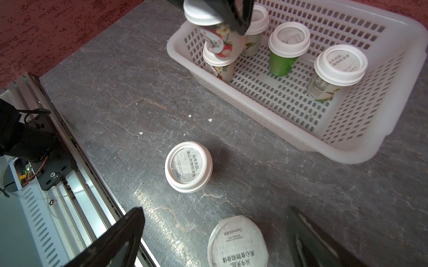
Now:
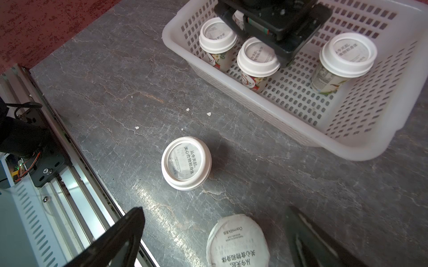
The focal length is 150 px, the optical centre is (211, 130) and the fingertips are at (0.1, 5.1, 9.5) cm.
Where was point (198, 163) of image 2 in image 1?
[200, 166]
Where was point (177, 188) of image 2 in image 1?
[180, 190]
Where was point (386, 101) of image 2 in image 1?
[376, 108]
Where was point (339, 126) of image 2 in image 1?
[334, 132]
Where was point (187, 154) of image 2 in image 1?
[189, 158]
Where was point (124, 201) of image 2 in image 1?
[127, 205]
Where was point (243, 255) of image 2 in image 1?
[242, 256]
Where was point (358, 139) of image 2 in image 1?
[351, 144]
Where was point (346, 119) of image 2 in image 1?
[341, 125]
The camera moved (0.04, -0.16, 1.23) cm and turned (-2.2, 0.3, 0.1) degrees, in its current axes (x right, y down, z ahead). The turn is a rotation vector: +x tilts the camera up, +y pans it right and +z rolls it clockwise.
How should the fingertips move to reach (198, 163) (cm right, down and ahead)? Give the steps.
Same point in image 1: (200, 166)
Lens distortion: small
Without the rotation = (200, 166) rotated by (2.2, -0.3, -0.1) degrees = (199, 160)
Shift in y = 160 − 163 = -3 px, too small to triangulate
Estimated depth ≈ 21.6 cm
Right of the camera ≈ -1.8 cm
Down from the camera ≈ 4.4 cm
From the fingertips = (right, down, depth) − fingertips = (-1.8, 4.4, 21.6) − (0.1, 5.1, 9.5) = (-1.9, -0.7, 12.1) cm
If I closed now, would that point be between the fingertips? no
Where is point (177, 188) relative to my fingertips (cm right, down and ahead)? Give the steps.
Same point in image 1: (180, 190)
Lens distortion: small
Without the rotation = (180, 190) rotated by (2.2, -0.3, -0.1) degrees = (180, 184)
Shift in y = 184 − 188 = -4 px, too small to triangulate
Estimated depth ≈ 20.4 cm
Right of the camera ≈ -4.6 cm
Down from the camera ≈ 7.3 cm
From the fingertips = (right, down, depth) − fingertips = (-4.6, 7.3, 20.4) − (0.1, 5.1, 9.5) = (-4.7, 2.2, 10.9) cm
If I closed now, would that point be between the fingertips? no
